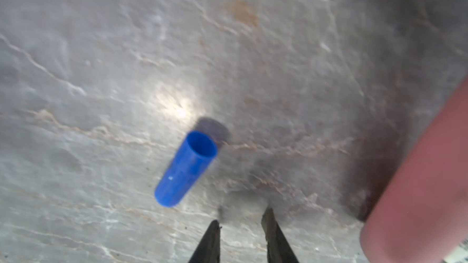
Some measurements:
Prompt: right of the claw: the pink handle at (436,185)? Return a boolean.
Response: true

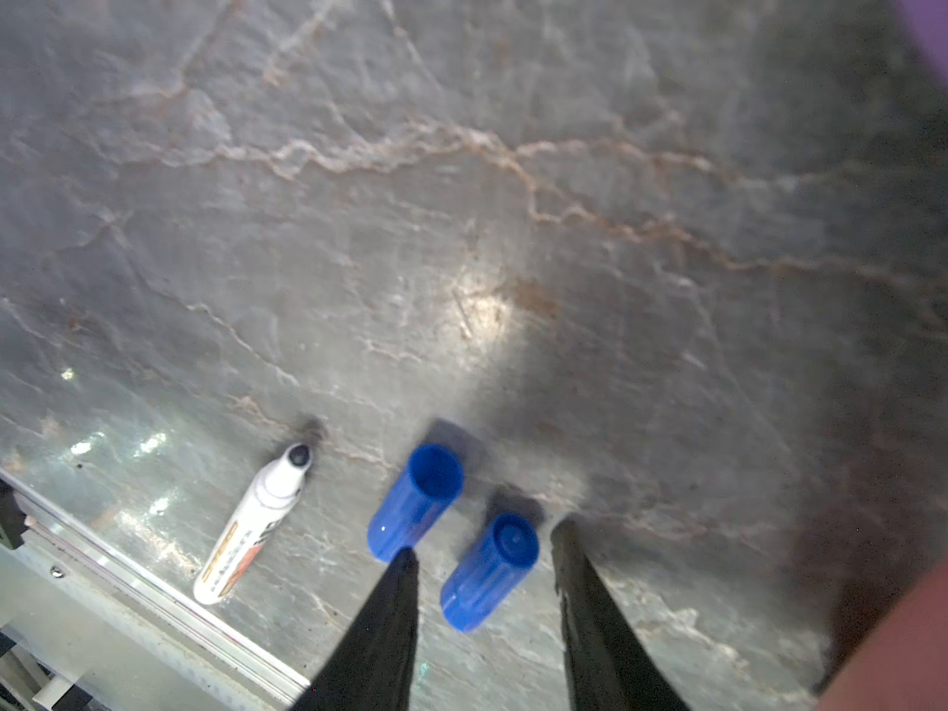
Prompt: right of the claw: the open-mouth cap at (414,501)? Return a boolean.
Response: false

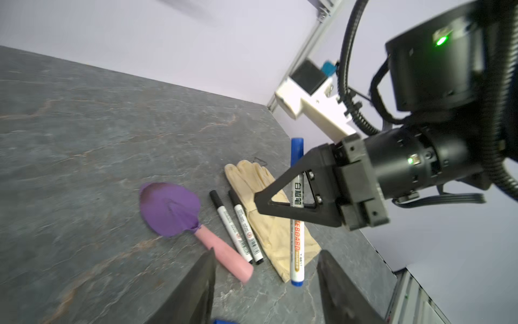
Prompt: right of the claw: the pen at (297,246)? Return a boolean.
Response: true

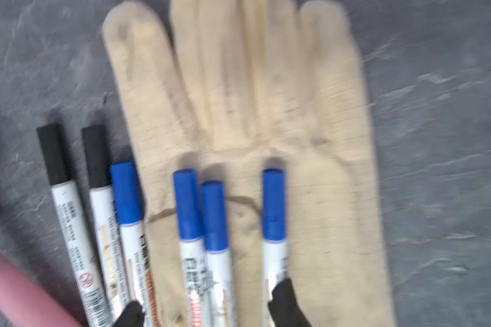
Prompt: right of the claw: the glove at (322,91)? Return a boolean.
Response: true

